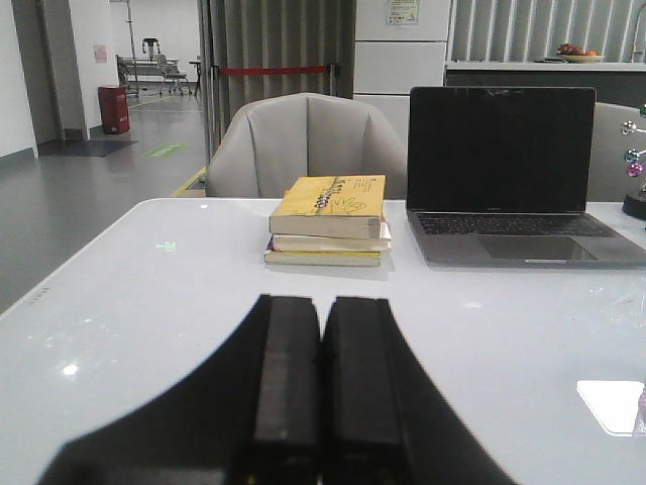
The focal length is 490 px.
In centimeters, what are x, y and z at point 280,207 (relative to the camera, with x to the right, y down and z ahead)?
(-6.0, -1.7, 67.2)

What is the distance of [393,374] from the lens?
3.38 inches

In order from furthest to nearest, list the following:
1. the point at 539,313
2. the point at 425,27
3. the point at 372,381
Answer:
the point at 425,27 > the point at 539,313 > the point at 372,381

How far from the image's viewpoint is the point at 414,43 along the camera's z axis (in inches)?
118.31

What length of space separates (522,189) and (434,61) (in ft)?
7.89

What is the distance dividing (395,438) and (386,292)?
51.1 centimetres

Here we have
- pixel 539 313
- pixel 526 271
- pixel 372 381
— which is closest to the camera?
pixel 372 381

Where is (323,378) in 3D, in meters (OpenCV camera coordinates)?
(0.000, 0.028, 0.088)

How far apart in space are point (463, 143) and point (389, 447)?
0.79m

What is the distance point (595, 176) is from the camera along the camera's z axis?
1058 mm

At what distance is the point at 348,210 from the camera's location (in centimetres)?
64.8

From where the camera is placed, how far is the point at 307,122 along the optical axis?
1.20 meters

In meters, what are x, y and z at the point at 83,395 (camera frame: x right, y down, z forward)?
(-0.195, 0.142, 0.404)

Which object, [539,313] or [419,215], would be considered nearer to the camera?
[539,313]

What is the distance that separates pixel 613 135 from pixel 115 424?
1163mm

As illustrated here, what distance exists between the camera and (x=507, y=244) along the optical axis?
27.34 inches

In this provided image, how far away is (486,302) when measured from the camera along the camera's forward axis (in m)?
0.56

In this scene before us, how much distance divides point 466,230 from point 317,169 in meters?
0.53

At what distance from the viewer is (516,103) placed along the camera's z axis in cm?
79.9

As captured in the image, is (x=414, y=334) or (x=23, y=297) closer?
(x=414, y=334)

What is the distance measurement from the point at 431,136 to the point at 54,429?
25.49 inches

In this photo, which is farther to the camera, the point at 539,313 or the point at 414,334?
the point at 539,313

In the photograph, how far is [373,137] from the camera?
3.810 ft
